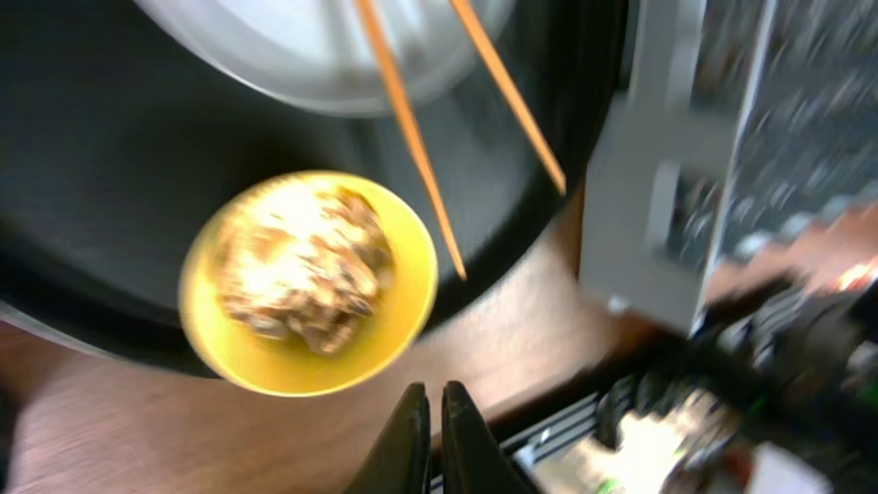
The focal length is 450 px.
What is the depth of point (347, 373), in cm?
24.0
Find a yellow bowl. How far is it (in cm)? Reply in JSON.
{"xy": [269, 365], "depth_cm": 23.1}
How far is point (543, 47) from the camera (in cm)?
27.5
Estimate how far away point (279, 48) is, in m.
0.21
